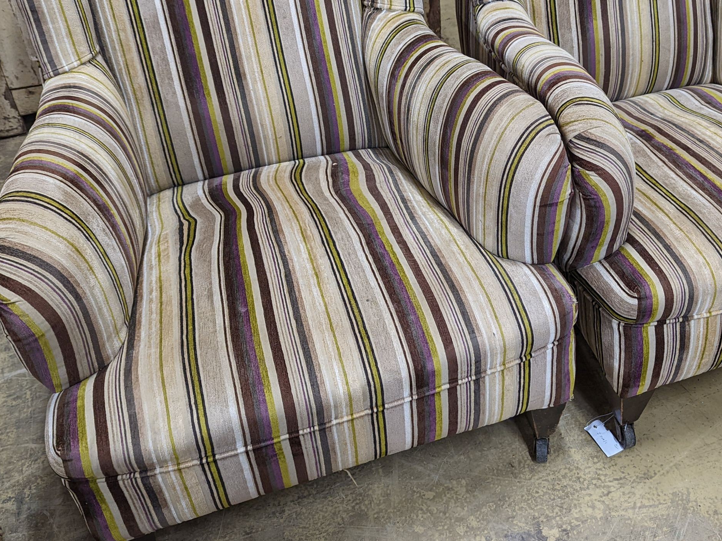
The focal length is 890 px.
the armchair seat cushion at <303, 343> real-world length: 64.3 cm
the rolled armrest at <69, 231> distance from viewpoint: 98.8 cm
